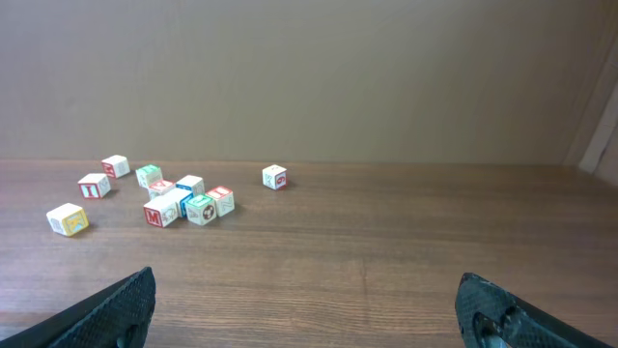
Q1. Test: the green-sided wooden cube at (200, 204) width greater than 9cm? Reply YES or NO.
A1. NO.

